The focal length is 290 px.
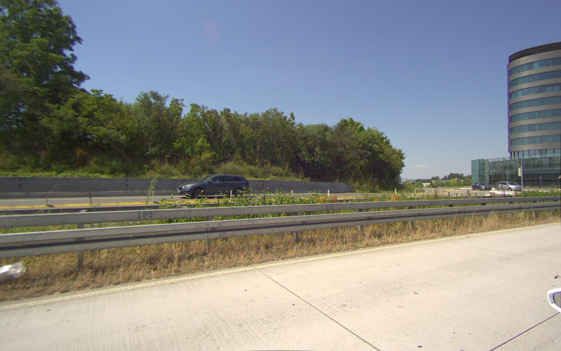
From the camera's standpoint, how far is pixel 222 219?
655 centimetres

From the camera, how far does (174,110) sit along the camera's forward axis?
22916mm

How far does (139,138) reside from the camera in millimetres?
21376

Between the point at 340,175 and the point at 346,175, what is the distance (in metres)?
1.59

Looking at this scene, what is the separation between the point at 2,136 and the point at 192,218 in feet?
61.2

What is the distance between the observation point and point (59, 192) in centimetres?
1605

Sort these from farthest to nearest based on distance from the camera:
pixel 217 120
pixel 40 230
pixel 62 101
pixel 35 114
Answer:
pixel 217 120, pixel 35 114, pixel 62 101, pixel 40 230

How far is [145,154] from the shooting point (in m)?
21.0

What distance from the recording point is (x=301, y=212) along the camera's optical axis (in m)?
7.36

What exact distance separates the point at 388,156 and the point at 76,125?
3939 centimetres

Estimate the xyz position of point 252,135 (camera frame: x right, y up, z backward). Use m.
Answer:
(-2.99, 3.97, -28.22)

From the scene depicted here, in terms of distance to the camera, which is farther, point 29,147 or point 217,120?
point 217,120

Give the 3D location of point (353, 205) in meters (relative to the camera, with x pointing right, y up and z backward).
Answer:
(1.80, -0.67, -7.29)

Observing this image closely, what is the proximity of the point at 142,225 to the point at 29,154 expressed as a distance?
1612cm

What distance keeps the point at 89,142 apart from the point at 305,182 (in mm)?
17650

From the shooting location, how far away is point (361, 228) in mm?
7441

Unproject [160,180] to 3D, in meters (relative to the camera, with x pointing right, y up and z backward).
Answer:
(-8.17, -0.19, -19.29)

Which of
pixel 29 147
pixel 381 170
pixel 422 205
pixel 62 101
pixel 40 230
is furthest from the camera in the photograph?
pixel 381 170

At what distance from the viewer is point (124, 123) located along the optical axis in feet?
66.0

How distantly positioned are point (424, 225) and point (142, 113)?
2042 centimetres

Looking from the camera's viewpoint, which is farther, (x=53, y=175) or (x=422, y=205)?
(x=53, y=175)

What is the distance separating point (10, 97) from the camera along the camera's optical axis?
58.7ft

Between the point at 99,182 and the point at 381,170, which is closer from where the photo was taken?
the point at 99,182
